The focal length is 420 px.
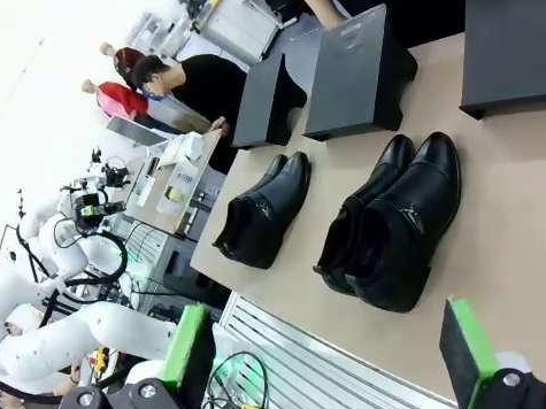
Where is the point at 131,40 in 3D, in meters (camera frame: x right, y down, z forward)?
(-1.835, -2.066, 4.838)

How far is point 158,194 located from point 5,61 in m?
3.45

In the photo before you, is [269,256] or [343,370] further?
[269,256]

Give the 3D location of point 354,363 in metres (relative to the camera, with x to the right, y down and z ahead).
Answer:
(0.152, 0.306, 0.748)

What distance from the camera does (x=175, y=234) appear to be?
2.05 m

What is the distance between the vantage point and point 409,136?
0.68m

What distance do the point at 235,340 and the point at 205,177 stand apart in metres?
1.17

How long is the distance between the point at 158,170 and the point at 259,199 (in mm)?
2113

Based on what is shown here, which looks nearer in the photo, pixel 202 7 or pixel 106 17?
pixel 202 7

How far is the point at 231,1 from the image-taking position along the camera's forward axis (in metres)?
4.23

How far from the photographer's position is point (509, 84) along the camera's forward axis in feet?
1.47

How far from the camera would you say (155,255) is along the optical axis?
212.0cm

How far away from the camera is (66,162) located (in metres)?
4.64

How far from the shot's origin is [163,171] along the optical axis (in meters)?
2.67

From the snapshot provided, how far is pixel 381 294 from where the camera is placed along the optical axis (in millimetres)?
500

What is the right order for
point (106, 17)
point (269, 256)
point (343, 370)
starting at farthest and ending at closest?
point (106, 17), point (269, 256), point (343, 370)

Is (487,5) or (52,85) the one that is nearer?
(487,5)

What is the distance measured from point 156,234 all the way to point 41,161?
3.15 m

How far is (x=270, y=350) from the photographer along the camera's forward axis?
97.2 centimetres

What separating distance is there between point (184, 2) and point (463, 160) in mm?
5191

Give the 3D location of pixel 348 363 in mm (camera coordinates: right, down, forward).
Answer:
(142, 309, 757)

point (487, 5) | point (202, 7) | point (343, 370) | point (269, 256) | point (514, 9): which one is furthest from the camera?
point (202, 7)

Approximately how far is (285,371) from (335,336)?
331 mm
